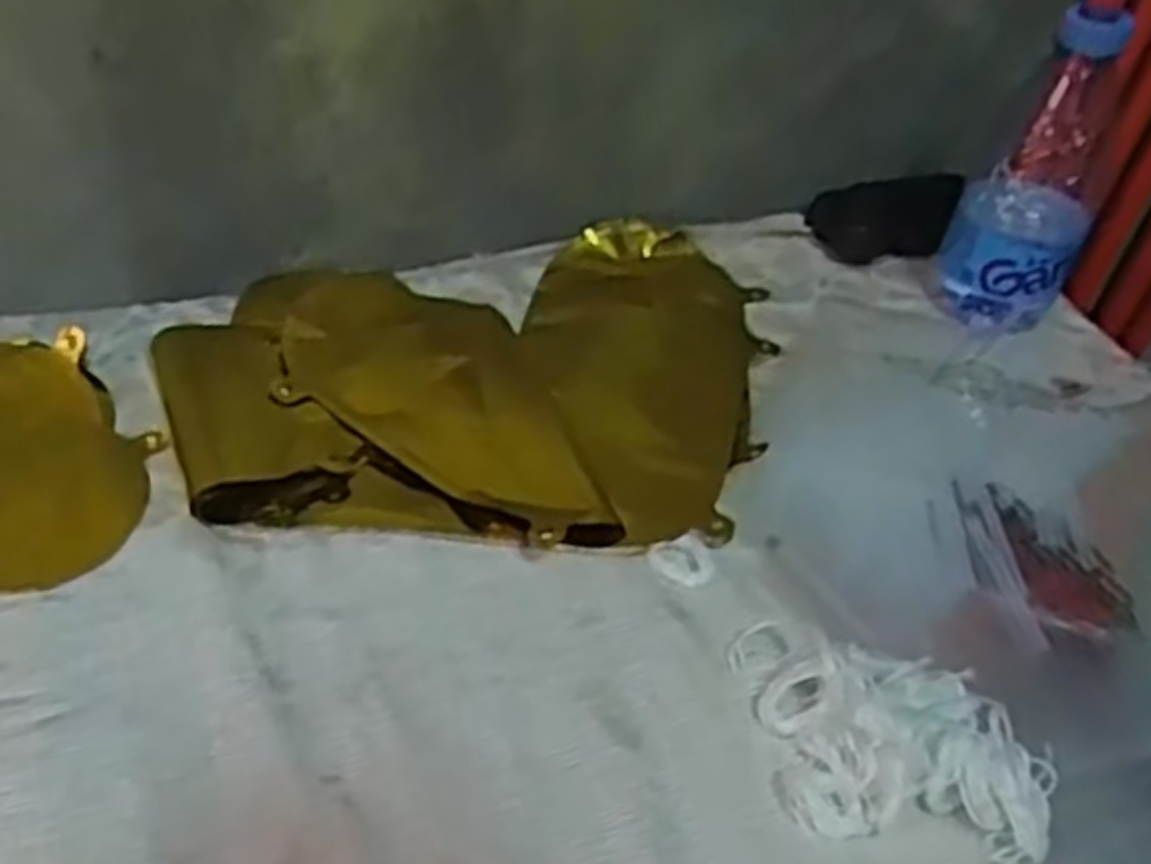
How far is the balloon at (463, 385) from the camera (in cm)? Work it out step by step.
Endpoints: (149, 350), (774, 350)
Real span ≈ 30.7 cm
Span in pixels = 774 - 149 = 625 px
Focal length ≈ 1210 px
Depth = focal length · real span / span in pixels = 1210 · 30.7 / 625 = 59.4 cm
